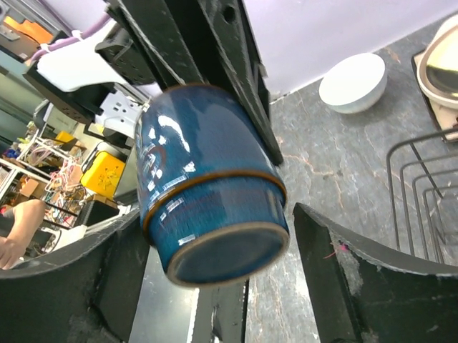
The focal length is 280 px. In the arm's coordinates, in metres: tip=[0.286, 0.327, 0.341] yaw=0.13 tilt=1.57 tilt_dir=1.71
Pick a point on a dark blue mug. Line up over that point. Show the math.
Dark blue mug: at (212, 192)
Spot straight below the gripper: (224, 211)
Offset right in the picture ≈ 0.027 m (measured parallel to the ground, though from here the point appears left of the landing spot)
Offset up in the picture ≈ -0.024 m (measured parallel to the ground, though from here the point appears above the landing spot)
Picture right, in the arm's axes = (cos(yaw), sin(yaw)) = (cos(0.13), sin(0.13)) = (0.992, 0.130)
Picture up, in the arm's axes = (-sin(yaw), cos(yaw)) = (-0.130, 0.992)
Move = offset right * picture right + offset up * picture up = 0.027 * (0.992, 0.130) + (-0.024) * (-0.130, 0.992) = (0.030, -0.020) m
New position = tip + move = (0.286, 0.327) + (0.030, -0.020) = (0.316, 0.307) m
Distance to move = sqrt(0.030^2 + (-0.020)^2) = 0.036 m
Lined up to begin with (within 0.02 m)? 0.036 >= 0.02, so no
